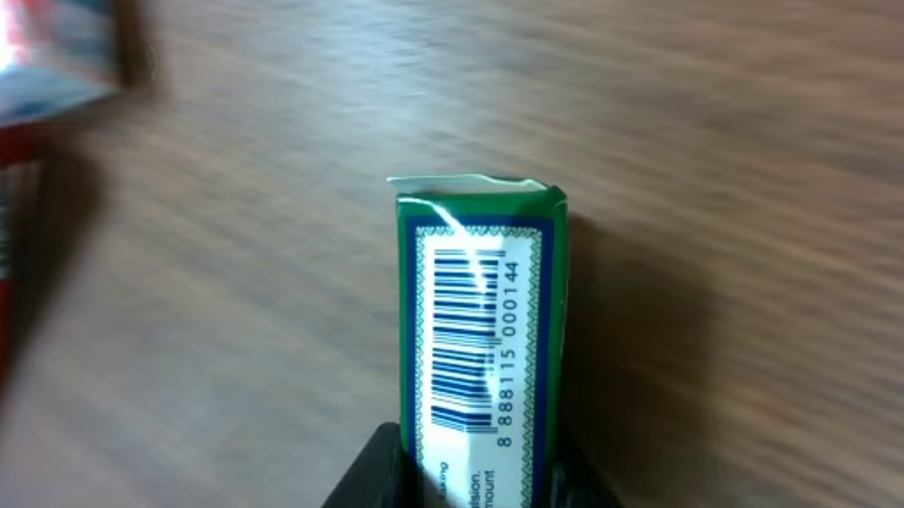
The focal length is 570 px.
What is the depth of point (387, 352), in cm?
12.4
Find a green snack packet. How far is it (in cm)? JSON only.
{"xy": [481, 224], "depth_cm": 7.2}
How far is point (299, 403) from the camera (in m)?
0.13
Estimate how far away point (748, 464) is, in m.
0.10
